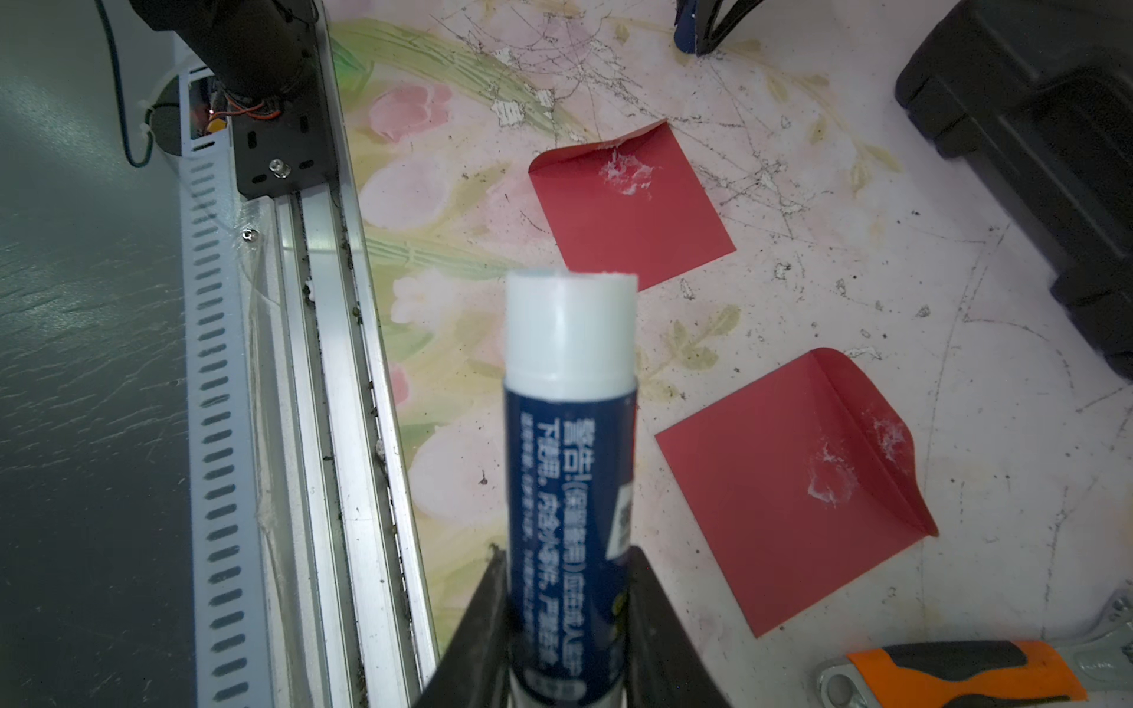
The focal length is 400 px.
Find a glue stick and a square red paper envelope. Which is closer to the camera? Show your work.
Glue stick: pixel (572, 313), depth ≈ 5.9 cm
Square red paper envelope: pixel (792, 458), depth ≈ 23.1 cm
Compare the depths: 5.9 < 23.1
Answer: glue stick
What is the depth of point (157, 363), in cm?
26.4
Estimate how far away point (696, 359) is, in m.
0.25
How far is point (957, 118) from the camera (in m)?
0.25
